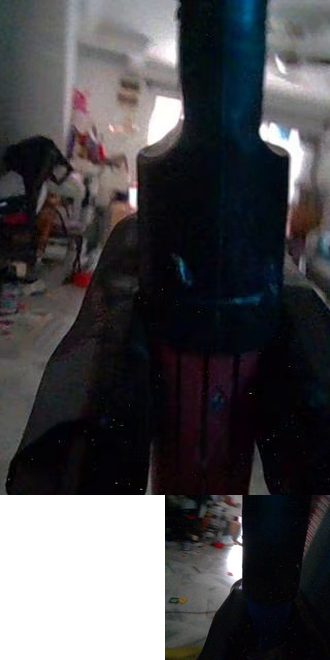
Point (319, 539) and point (264, 642): which of them is farther from the lens?
[A] point (264, 642)
[B] point (319, 539)
=> B
i need the depth for point (236, 614)
[A] 1.4 inches
[B] 2.4 inches
=> B
Is the camera more than 1 inch away from point (275, 630)?
[A] Yes
[B] No
=> A
What's the spatial distance between point (264, 642) and point (275, 630)?
=> 0.3 inches
What's the depth of point (296, 601) in this frame?
[A] 2.6 inches
[B] 11.4 inches
[C] 5.5 inches
=> A
How far is point (274, 632) from me, looking through this camera?
[A] 4.3 inches
[B] 2.6 inches
=> B
Where along the depth axis is point (256, 614), counting from the camera?
[A] 5.0 inches
[B] 2.5 inches
=> B
